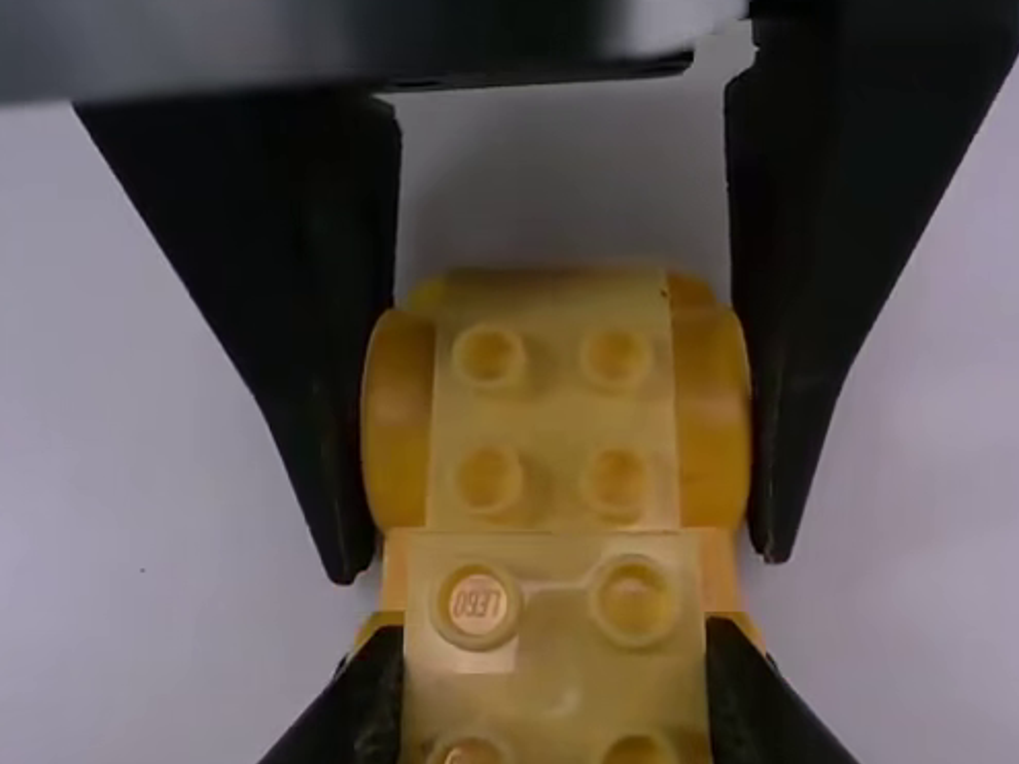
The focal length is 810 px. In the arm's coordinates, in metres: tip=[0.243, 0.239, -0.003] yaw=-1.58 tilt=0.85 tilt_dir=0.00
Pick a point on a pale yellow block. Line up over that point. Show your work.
Pale yellow block: at (552, 705)
Where the gripper would land: (560, 670)
Offset right in the picture ≈ -0.001 m
Offset up in the picture ≈ -0.004 m
Picture right, in the arm's axes = (cos(yaw), sin(yaw)) = (cos(-1.58), sin(-1.58)) = (-0.009, -1.000)
Picture up, in the arm's axes = (-sin(yaw), cos(yaw)) = (1.000, -0.009)
Move = offset right · picture right + offset up · picture up = -0.001 · (-0.009, -1.000) + (-0.004) · (1.000, -0.009) = (-0.004, 0.001) m
Goal = tip + move = (0.243, 0.239) + (-0.004, 0.001) = (0.239, 0.240) m
Length of the move = √((-0.004)² + 0.001²) = 0.004 m
Lined up already (within 0.02 m)? 0.004 < 0.02, so yes
